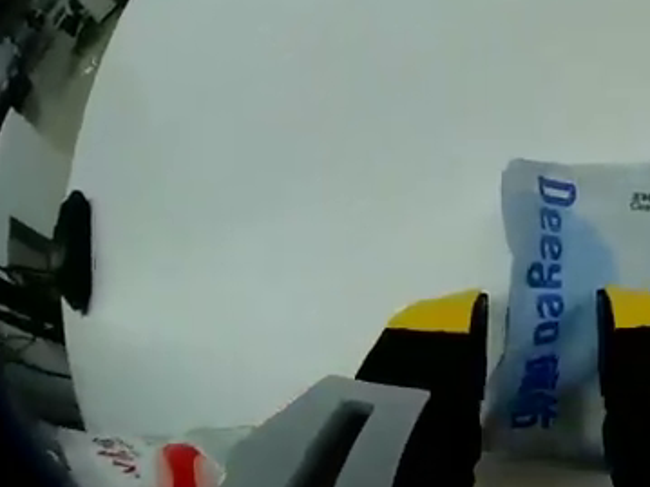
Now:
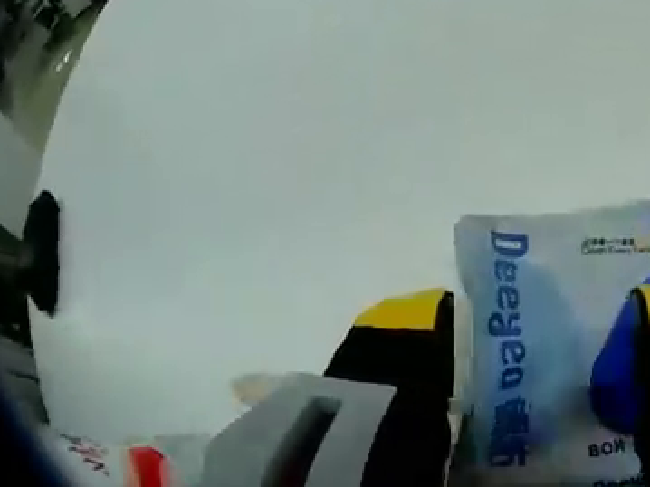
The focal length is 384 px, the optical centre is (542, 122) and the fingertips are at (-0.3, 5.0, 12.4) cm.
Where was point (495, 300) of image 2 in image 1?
[537, 250]
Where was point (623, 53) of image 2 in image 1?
out of view
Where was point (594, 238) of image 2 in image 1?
[644, 193]
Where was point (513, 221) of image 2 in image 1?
[562, 169]
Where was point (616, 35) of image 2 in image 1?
out of view
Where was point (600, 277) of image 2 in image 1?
[646, 234]
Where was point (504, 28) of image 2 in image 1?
out of view
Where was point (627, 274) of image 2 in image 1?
out of view
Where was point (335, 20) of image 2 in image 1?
out of view
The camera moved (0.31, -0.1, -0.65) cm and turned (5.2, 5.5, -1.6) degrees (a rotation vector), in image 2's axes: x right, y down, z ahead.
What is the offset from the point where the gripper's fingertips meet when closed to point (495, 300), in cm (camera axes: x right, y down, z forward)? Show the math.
In image 1: (537, 250)
Lens distortion: too large to triangulate
Estimated depth ≈ 11.9 cm
Right of the camera ≈ -1.6 cm
Down from the camera ≈ 6.0 cm
Offset = (right, down, depth) − fingertips = (-1.6, 6.0, 11.9) − (-0.3, 5.0, 12.4) = (-1.3, 1.0, -0.5) cm
Would the fingertips close on that exact spot? yes
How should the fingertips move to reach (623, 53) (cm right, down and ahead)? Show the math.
In image 1: out of view, so can't triangulate
Estimated depth ≈ 21.8 cm
Right of the camera ≈ 4.8 cm
Down from the camera ≈ -4.0 cm
Offset = (right, down, depth) − fingertips = (4.8, -4.0, 21.8) − (-0.3, 5.0, 12.4) = (5.1, -9.0, 9.4) cm
Would the fingertips close on that exact spot? no
